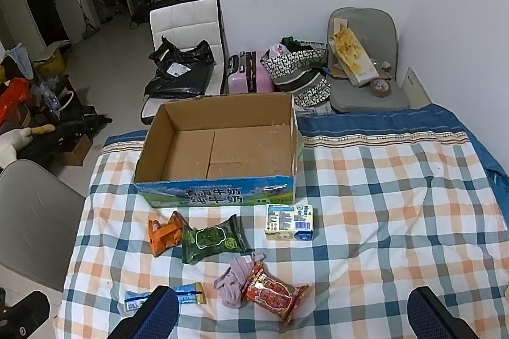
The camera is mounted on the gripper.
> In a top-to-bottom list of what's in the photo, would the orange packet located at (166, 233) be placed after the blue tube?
No.
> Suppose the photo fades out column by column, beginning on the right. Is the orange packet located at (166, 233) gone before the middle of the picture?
No.
